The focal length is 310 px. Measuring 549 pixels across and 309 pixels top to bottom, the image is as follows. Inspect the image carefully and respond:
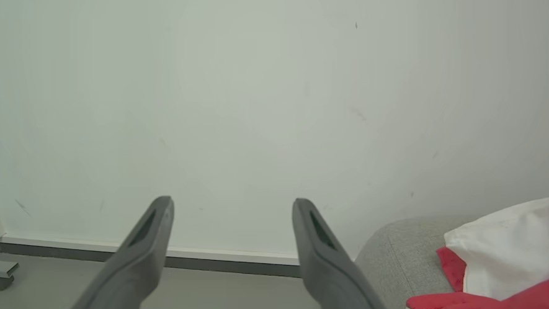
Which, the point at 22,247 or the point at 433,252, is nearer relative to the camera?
the point at 433,252

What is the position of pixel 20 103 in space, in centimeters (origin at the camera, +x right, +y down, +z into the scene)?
(-61.5, -12.8, 67.4)

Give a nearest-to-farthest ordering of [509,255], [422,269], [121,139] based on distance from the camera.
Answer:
[509,255] < [422,269] < [121,139]

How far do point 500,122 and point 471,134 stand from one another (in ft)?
0.174

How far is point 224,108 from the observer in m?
0.654

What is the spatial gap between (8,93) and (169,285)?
2.049ft

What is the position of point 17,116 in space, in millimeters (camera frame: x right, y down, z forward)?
(-638, -100, 685)

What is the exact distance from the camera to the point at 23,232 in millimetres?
809

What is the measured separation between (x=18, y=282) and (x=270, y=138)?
806mm

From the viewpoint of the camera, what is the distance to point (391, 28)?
58.9cm

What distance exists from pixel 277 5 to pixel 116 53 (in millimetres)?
344

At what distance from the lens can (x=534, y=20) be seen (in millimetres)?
570

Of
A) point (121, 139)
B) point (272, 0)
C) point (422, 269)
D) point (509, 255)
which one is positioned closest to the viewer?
point (509, 255)

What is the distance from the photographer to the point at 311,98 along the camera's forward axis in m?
0.638

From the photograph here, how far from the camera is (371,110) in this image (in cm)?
63.9

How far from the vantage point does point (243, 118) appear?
25.97 inches

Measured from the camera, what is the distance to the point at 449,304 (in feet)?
0.877

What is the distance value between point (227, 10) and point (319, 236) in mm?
589

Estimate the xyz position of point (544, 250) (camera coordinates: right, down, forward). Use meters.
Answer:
(0.228, 0.081, 0.266)

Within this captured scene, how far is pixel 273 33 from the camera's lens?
60.2 centimetres

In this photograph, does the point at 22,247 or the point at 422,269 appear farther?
the point at 22,247

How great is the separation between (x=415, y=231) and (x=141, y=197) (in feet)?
2.038

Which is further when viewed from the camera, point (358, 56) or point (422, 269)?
point (358, 56)
